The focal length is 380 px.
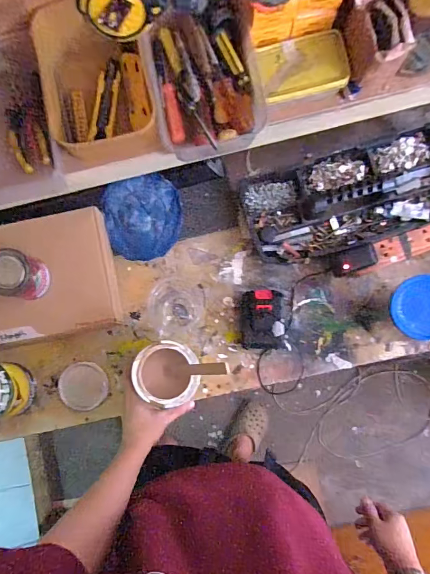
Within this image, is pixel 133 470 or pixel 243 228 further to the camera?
pixel 243 228

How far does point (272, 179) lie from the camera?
777mm

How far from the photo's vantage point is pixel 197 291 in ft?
2.429

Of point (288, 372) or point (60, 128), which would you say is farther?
point (288, 372)

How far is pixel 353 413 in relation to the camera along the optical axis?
52.93 inches

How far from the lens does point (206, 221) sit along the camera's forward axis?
765 mm

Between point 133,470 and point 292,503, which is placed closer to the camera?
point 292,503

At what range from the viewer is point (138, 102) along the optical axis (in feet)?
2.084

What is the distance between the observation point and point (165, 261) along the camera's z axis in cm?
75.0

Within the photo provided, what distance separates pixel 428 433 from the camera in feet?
4.370

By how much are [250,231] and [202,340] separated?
8.58 inches

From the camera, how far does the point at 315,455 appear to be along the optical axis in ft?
4.305

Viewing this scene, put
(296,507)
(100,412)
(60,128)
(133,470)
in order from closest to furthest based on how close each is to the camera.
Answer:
(296,507)
(133,470)
(60,128)
(100,412)

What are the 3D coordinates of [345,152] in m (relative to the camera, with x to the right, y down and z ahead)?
(0.232, -0.231, 0.768)

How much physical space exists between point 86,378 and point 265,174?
51.7 centimetres

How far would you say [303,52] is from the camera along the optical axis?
2.073ft

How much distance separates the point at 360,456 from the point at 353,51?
121.0 centimetres

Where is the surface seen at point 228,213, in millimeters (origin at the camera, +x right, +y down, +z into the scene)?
(22, -130, 769)

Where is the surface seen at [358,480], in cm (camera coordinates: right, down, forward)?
(50.8, 68.8, 129.6)

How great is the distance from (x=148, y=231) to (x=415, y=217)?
0.476 meters

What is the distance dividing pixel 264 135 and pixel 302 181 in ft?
0.372

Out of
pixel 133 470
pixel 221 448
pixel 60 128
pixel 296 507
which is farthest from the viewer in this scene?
pixel 221 448

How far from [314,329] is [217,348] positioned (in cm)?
18.4
